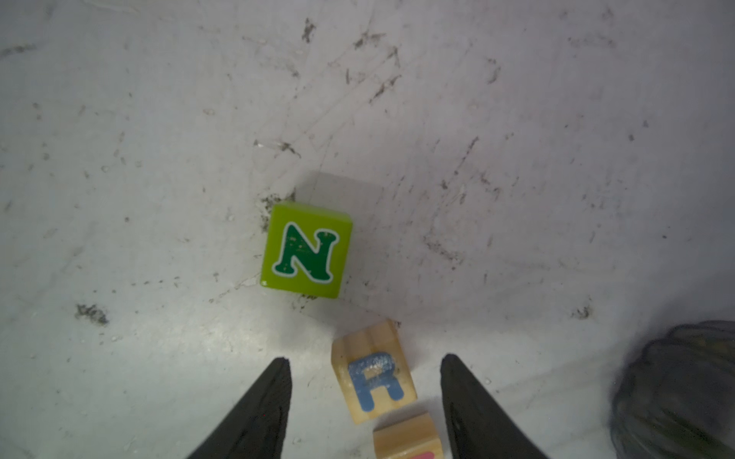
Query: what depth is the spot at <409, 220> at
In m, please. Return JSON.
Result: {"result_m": 0.119}
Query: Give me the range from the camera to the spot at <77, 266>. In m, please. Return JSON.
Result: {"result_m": 0.105}
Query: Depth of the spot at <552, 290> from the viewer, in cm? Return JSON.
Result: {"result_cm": 13.2}
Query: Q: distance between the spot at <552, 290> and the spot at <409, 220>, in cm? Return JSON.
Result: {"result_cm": 8.4}
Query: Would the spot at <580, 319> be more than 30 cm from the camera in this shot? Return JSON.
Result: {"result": false}
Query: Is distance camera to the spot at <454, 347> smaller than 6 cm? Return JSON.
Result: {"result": false}
